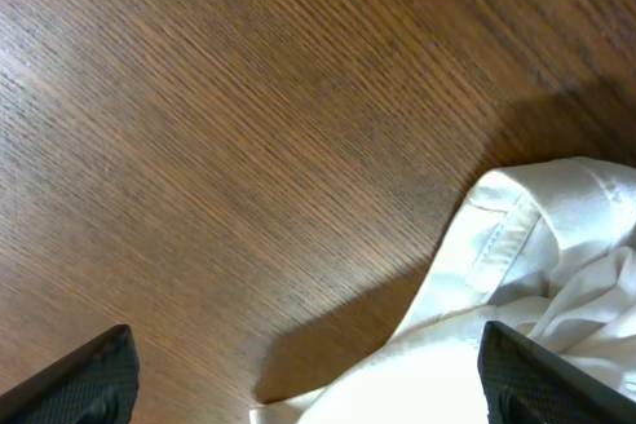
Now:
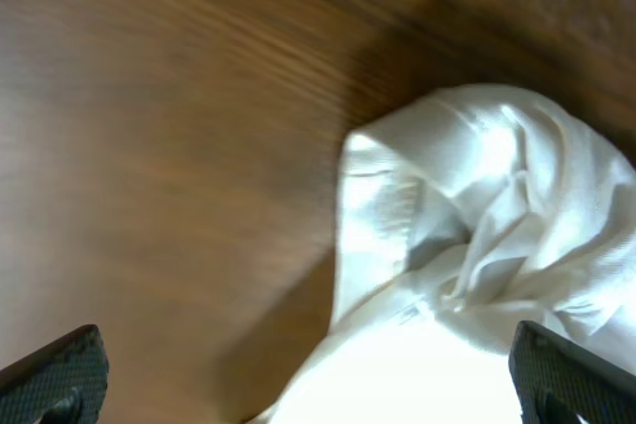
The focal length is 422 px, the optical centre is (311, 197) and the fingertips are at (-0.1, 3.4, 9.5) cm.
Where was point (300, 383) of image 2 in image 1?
[350, 379]
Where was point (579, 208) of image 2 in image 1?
out of view
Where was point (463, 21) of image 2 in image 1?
[617, 107]
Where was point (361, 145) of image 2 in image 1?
[493, 183]
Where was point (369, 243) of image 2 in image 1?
[464, 269]
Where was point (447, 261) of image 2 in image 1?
[528, 307]
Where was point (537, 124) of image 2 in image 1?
out of view
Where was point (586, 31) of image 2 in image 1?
out of view
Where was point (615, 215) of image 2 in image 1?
out of view
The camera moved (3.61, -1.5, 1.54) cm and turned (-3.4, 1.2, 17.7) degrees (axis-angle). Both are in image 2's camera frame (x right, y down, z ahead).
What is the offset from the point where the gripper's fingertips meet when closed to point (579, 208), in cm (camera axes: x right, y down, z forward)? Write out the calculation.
In image 1: out of view, so can't triangulate
Depth ≈ 10.5 cm
Right of the camera = (x - centre x) * depth / focal length = (579 - 311) * 10.5 / 422 = 6.7 cm
Down from the camera = (y - centre y) * depth / focal length = (208 - 197) * 10.5 / 422 = 0.3 cm
From the fingertips = (right, down, depth) - fingertips = (6.7, 0.3, 10.5) - (-0.1, 3.4, 9.5) = (6.8, -3.1, 1.0) cm
Is that point where the fingertips would close? no
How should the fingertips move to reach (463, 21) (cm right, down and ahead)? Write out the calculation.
In image 1: (617, 107)
Lens distortion: small
Without the rotation = (617, 107) rotated by (3.4, -1.2, -17.7) degrees = (564, -6)
Parallax in x = 564 - 463 = 101 px
Pixels from centre = 564 - 311 = 253 px
Depth = (focal length * move right - pixels from centre * move ahead) / parallax = (422 * 3.61 - 253 * 1.54) / 101 = (1523.42 - 389.62) / 101 = 1133.8 / 101 = 11.2 cm
Right of the camera = (x - centre x) * depth / focal length = (463 - 311) * 11.2 / 422 = 4.0 cm
Down from the camera = (y - centre y) * depth / focal length = (21 - 197) * 11.2 / 422 = -4.7 cm
From the fingertips = (right, down, depth) - fingertips = (4.0, -4.7, 11.2) - (-0.1, 3.4, 9.5) = (4.1, -8.1, 1.7) cm
Is that point where the fingertips would close? no
